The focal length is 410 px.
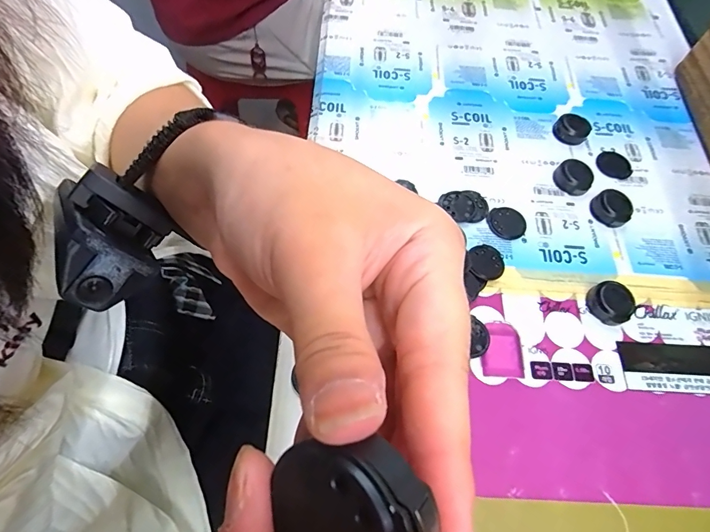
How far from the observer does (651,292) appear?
311 mm

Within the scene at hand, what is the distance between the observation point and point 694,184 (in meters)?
0.362

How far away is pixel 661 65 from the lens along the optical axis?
0.427 metres

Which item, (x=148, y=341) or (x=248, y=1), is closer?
(x=148, y=341)

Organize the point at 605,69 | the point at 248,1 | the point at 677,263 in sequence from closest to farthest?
the point at 677,263 → the point at 605,69 → the point at 248,1

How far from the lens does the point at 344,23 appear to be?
1.424ft

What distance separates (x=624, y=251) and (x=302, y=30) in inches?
23.80

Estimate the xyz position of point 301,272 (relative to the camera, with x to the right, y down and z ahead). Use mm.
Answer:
(-12, 1, 92)

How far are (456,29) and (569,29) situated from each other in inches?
5.00

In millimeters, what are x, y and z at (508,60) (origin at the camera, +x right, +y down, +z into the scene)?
(158, -212, 423)

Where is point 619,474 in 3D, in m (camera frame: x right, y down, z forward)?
(0.164, 0.129, 0.255)

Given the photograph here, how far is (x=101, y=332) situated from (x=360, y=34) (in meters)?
0.367

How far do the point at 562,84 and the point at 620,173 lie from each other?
4.49 inches

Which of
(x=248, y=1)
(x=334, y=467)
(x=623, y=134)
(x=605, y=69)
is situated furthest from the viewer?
(x=248, y=1)

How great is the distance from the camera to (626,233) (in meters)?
0.333

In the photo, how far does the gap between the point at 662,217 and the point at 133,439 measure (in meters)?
0.447

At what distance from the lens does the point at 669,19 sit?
475 millimetres

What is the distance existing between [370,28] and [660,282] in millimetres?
360

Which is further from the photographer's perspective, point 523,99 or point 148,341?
point 523,99

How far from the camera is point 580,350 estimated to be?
289 mm

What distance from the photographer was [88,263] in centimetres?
14.8

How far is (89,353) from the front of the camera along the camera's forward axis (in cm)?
28.0

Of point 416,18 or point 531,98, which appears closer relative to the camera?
point 531,98
